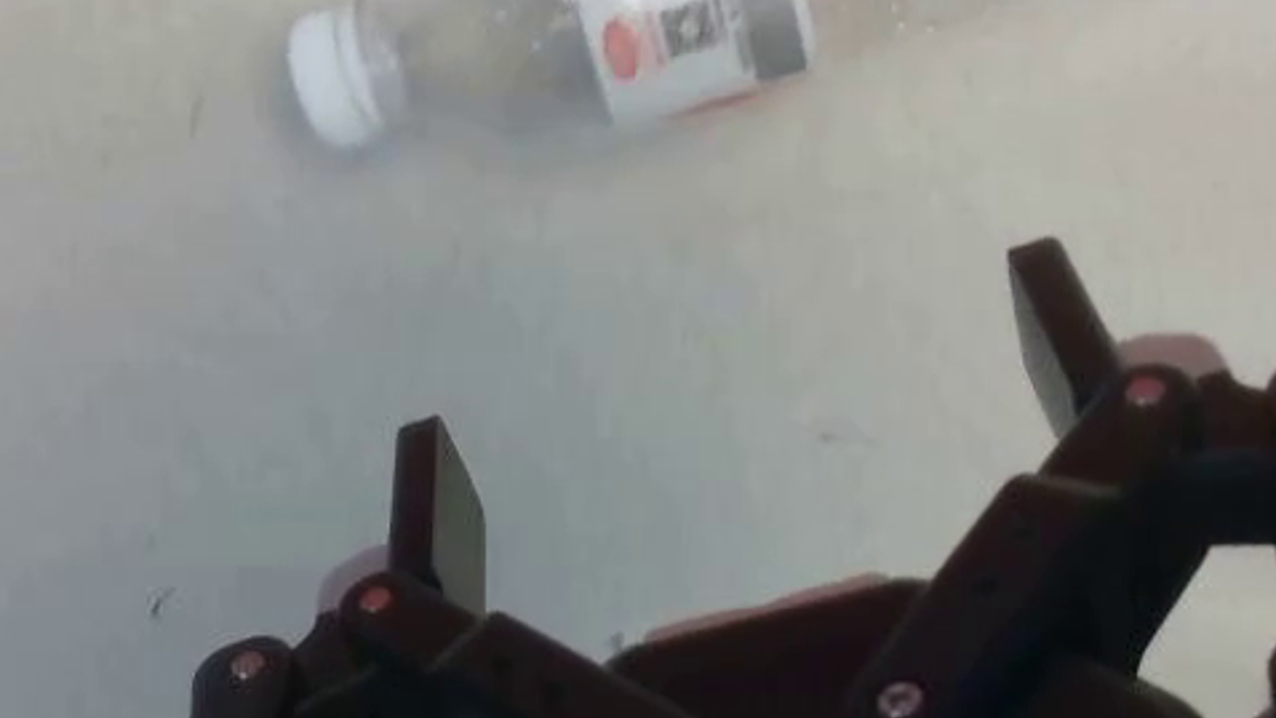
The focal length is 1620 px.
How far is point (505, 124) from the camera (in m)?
0.440
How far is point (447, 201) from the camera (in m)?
0.454
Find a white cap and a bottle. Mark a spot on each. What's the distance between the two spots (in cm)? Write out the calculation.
White cap: pixel (348, 78), depth ≈ 38.7 cm
Bottle: pixel (577, 25), depth ≈ 36.4 cm
Offset in the image plane ≈ 5.4 cm
Depth offset = 38.7 - 36.4 = 2.3 cm
Straight-line distance = sqrt(offset in the image plane^2 + depth offset^2) = sqrt(5.4^2 + 2.3^2) = 5.9 cm
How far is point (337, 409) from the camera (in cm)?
49.7
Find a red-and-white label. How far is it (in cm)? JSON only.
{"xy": [698, 17], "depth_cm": 35.8}
